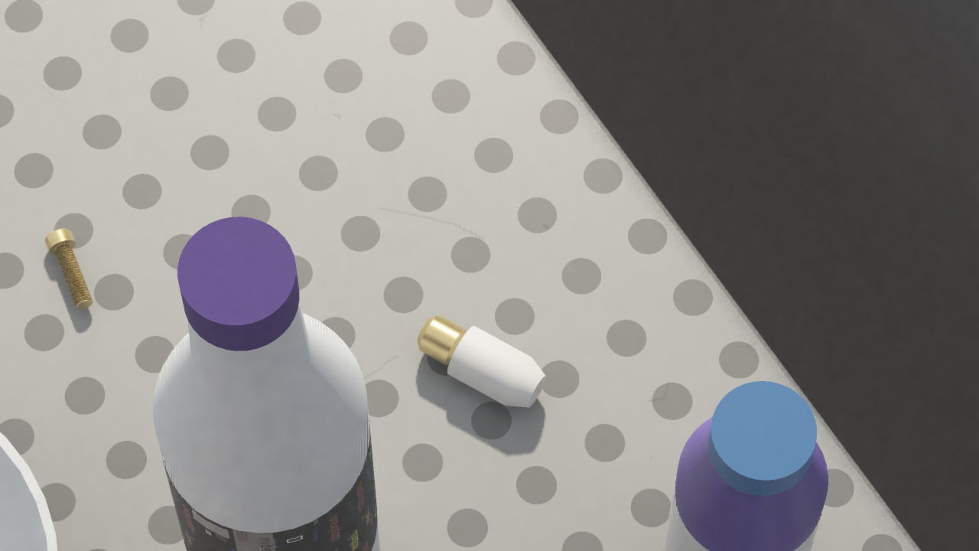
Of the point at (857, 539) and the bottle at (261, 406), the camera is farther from the point at (857, 539).
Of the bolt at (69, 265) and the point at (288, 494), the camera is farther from the bolt at (69, 265).
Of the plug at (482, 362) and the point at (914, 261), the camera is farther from the point at (914, 261).
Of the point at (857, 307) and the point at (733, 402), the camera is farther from the point at (857, 307).
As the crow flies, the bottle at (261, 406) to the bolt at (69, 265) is 220 mm.
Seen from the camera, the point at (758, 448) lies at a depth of 884 mm.
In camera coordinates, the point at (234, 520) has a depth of 878 mm.
